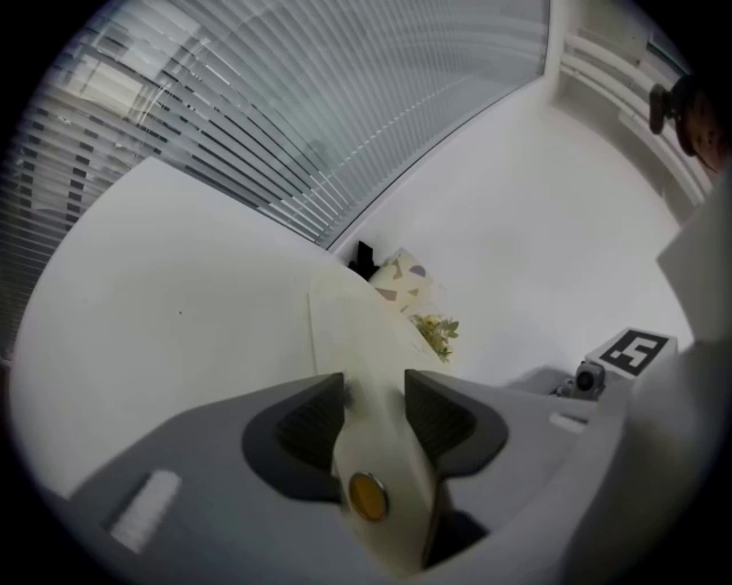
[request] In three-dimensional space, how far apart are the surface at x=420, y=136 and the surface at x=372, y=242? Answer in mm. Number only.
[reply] 413
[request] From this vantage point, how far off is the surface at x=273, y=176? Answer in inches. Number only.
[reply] 12.4
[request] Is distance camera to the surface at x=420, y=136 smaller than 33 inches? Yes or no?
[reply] yes
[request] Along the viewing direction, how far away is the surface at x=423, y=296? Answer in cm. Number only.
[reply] 58.9
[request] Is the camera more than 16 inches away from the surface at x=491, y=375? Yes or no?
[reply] yes
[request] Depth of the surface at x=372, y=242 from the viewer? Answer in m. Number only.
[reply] 0.651
